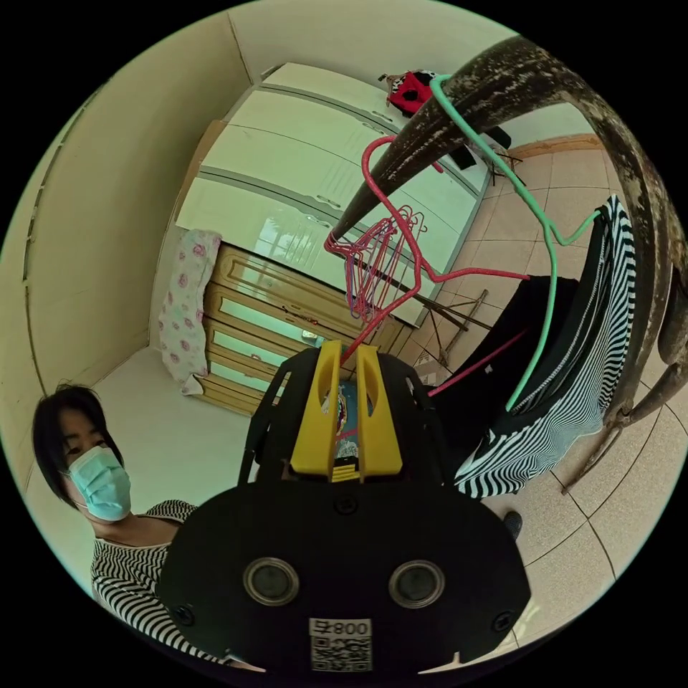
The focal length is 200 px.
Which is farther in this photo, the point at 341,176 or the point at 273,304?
the point at 273,304

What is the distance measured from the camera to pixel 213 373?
8.186ft

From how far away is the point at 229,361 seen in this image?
2.46 meters

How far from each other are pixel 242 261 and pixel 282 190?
0.89m

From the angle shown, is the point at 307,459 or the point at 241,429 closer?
the point at 307,459

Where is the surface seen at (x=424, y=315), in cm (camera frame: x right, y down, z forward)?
(107.6, -47.9, 253.2)

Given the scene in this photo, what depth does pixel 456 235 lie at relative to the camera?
6.918ft

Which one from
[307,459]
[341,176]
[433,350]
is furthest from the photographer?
[433,350]

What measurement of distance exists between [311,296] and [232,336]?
113.7 cm

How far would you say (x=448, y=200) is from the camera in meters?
1.89

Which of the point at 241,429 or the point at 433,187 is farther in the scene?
the point at 241,429

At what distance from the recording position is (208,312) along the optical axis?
7.022 ft

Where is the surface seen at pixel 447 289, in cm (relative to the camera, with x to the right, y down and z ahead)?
(130.3, -78.4, 226.5)

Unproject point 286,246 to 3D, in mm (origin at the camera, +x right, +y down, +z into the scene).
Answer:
(-615, -1113, 1923)

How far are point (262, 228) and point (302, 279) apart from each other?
2.378ft

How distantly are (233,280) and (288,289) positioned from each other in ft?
2.20

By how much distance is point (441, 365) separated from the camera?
79.03 inches

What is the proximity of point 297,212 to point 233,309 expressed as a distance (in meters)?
1.33

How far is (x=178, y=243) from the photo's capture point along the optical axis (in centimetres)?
161.8

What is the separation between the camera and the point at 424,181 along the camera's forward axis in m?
1.76

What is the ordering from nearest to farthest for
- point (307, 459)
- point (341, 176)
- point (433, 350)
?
point (307, 459), point (341, 176), point (433, 350)

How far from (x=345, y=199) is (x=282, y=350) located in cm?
192.2

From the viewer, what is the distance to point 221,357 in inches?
95.20
